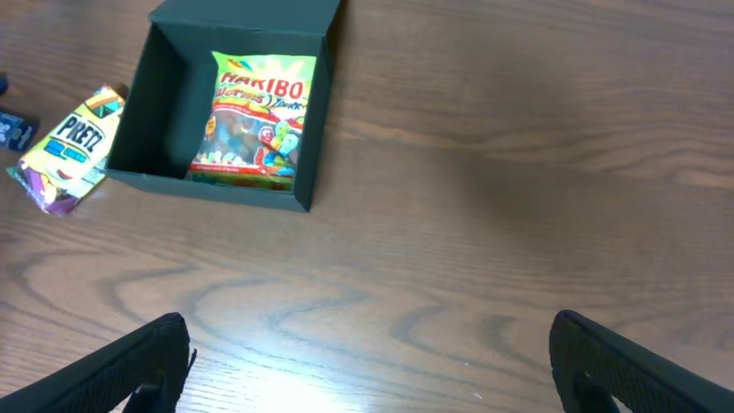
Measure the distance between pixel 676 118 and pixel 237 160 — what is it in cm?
52.9

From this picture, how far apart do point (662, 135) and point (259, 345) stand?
0.532 m

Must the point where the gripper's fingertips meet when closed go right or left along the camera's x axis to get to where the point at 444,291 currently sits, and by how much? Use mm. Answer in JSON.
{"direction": "right", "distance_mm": 89}

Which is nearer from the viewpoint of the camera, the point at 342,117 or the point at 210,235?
the point at 210,235

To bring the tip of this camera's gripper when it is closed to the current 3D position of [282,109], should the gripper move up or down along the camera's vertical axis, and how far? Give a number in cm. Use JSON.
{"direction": "up", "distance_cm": 14.7}

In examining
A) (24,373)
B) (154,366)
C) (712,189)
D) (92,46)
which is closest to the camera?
(154,366)

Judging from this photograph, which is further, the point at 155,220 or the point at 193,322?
the point at 155,220

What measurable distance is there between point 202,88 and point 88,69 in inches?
6.31

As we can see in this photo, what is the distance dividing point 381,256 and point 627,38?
1.408 feet

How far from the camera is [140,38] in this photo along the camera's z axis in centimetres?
49.7

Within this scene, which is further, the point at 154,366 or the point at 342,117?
the point at 342,117

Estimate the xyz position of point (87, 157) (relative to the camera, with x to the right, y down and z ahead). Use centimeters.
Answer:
(-31.6, -5.4, 42.2)

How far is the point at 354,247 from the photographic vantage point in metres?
0.423

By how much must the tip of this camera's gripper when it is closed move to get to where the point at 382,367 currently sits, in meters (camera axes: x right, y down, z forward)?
(0.020, 0.138, 0.298)

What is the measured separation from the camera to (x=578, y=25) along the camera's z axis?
48.6 cm

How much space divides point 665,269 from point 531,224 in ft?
0.502

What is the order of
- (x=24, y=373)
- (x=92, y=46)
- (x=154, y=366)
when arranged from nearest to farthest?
(x=154, y=366)
(x=24, y=373)
(x=92, y=46)

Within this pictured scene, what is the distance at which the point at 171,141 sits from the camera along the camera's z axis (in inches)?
18.06

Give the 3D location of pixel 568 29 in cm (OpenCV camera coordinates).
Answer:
(27.0, -23.1, 48.5)

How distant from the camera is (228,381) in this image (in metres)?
0.393

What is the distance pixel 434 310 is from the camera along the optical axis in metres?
0.405

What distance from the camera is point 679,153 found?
44.1cm

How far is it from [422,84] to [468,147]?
0.100m

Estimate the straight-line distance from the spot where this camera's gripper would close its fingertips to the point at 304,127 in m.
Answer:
0.306

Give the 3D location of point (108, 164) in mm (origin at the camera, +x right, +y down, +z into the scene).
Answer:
(-262, -41, 378)

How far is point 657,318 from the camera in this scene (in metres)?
0.398

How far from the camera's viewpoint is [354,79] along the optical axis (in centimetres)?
47.4
